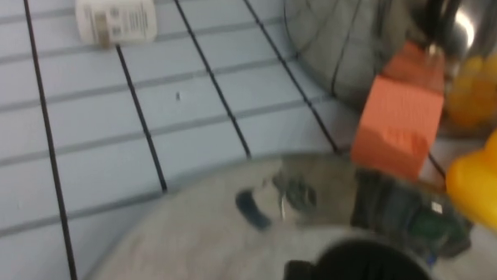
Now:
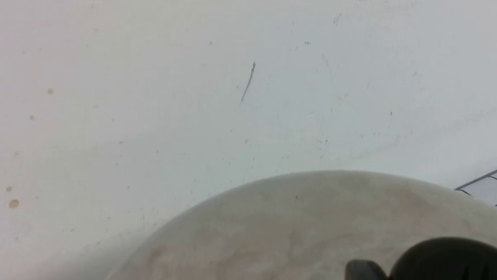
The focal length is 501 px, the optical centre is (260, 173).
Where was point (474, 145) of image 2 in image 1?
out of view
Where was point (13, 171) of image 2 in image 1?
out of view
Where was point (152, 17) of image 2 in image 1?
out of view
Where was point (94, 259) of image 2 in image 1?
out of view
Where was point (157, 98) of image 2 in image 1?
out of view
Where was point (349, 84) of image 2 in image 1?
out of view
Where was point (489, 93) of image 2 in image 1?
out of view
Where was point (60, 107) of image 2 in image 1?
out of view
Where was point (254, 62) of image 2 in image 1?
out of view
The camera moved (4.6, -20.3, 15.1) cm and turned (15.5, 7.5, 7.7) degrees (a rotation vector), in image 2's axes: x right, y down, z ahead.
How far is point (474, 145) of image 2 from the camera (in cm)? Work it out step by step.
Match in image 1: out of view, so can't triangulate
Depth ~ 50.5 cm
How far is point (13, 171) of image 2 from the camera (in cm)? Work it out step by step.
Match in image 1: out of view, so can't triangulate
Depth ~ 24.9 cm
